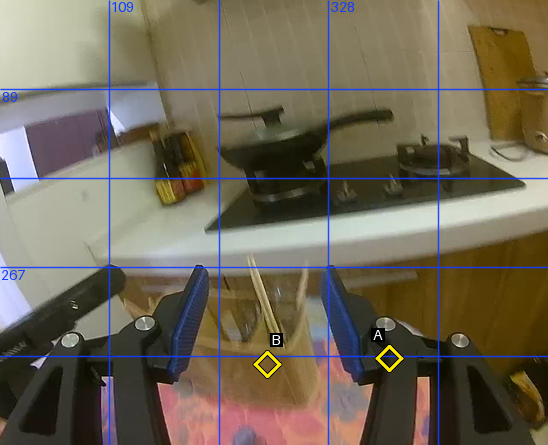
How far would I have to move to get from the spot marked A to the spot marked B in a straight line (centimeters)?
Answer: 19.5
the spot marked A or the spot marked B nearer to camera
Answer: spot marked A
